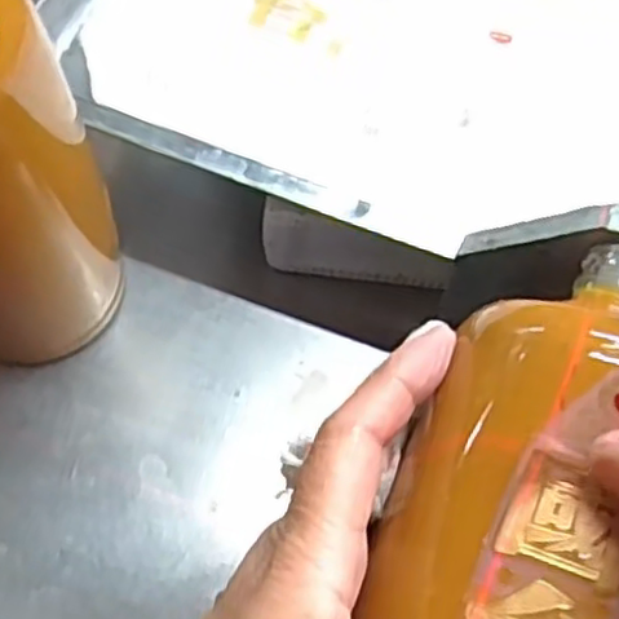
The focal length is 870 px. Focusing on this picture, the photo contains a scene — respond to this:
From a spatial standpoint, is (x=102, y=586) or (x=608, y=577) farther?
(x=102, y=586)

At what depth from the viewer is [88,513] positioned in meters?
0.342

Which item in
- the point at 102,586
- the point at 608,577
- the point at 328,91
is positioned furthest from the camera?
the point at 328,91

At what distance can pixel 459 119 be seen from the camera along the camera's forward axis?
364 millimetres

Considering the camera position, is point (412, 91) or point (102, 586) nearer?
point (102, 586)

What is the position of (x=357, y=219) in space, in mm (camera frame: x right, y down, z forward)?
(18, -34, 333)

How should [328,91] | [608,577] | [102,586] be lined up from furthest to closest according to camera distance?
[328,91]
[102,586]
[608,577]

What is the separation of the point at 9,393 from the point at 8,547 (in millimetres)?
66

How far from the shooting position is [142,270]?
39.1 centimetres

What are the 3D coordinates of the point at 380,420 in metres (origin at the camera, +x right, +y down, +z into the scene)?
(0.019, 0.029, 0.227)

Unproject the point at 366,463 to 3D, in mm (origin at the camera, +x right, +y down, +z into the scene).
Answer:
(15, 39, 223)

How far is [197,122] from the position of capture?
35.0cm

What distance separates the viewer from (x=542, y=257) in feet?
0.897

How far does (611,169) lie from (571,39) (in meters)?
0.071

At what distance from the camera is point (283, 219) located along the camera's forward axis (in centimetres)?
35.7

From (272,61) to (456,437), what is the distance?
20.5cm

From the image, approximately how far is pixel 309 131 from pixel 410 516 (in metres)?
0.181

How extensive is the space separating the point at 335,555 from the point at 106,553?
6.12 inches

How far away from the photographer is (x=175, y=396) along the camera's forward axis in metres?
0.365

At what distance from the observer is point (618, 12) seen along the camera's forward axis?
39.4 cm

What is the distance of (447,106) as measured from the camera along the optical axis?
14.48 inches

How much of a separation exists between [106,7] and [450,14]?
150 millimetres
